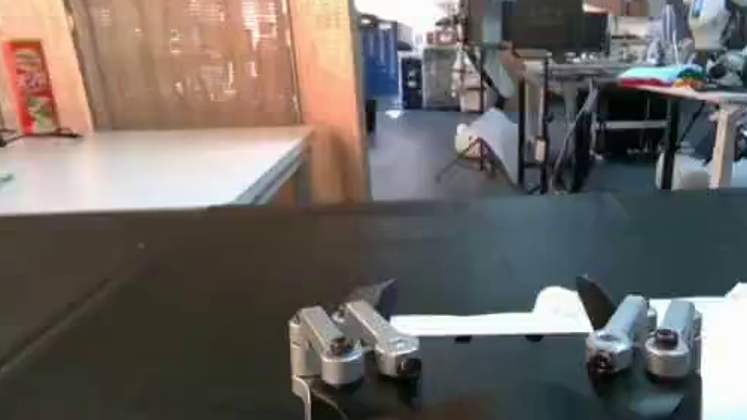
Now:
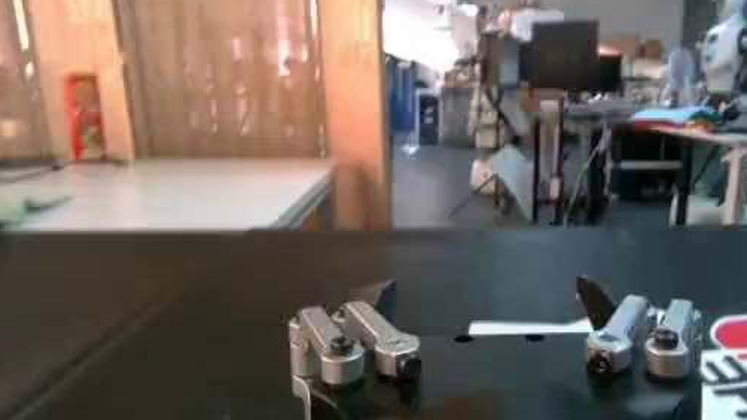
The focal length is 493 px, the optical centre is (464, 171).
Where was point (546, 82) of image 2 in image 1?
[530, 42]
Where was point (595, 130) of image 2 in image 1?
[581, 90]
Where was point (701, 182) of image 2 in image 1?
[687, 140]
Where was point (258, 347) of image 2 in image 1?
[210, 345]
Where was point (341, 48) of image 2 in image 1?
[311, 8]
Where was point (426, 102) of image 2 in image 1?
[409, 64]
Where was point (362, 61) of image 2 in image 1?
[333, 22]
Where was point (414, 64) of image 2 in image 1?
[395, 25]
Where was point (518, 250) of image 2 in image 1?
[501, 223]
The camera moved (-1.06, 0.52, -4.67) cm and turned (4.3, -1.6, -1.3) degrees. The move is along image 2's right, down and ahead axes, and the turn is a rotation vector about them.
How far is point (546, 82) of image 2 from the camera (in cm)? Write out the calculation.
Same point in image 1: (530, 42)
Lens distortion: small
With the camera's turn undone = (530, 42) rotated by (-4.3, 1.6, 1.3) degrees = (545, 82)
Disparity in x = 545 − 546 = -1 px, too small to triangulate
Estimated depth ≈ 246.9 cm
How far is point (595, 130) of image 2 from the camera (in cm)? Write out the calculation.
Same point in image 1: (581, 90)
Lens distortion: small
With the camera's turn undone = (581, 90) rotated by (-4.3, 1.6, 1.3) degrees = (596, 130)
Disparity in x = 596 − 595 = 1 px, too small to triangulate
Estimated depth ≈ 245.8 cm
